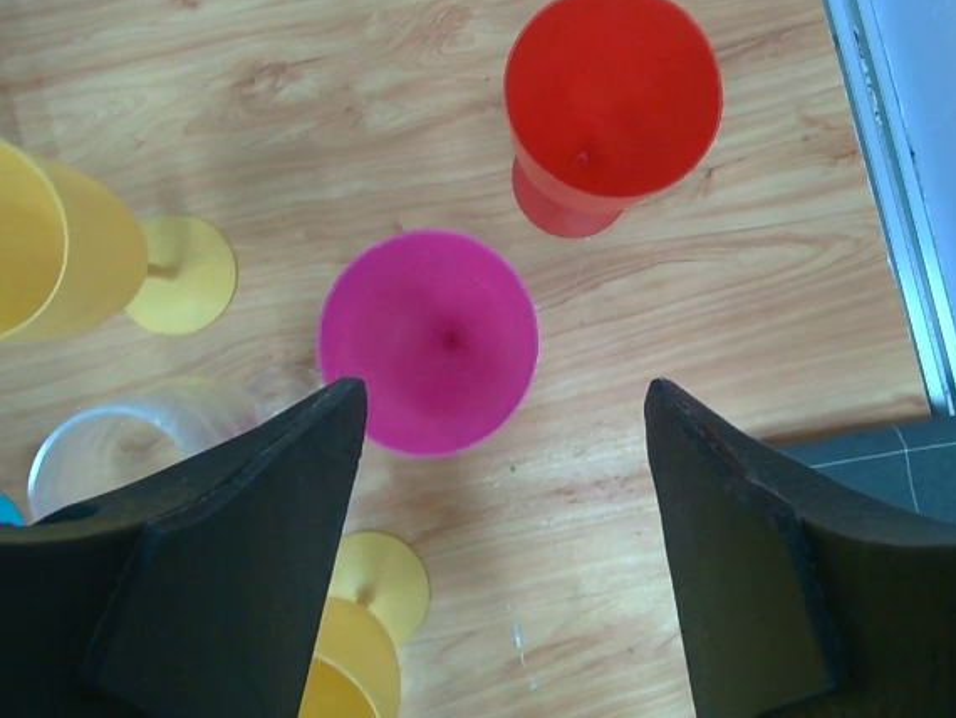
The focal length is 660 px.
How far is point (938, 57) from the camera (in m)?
0.42
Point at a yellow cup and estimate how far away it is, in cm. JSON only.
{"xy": [72, 244], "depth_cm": 24.0}
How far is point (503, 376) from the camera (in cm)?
25.2
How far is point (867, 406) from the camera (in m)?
0.41
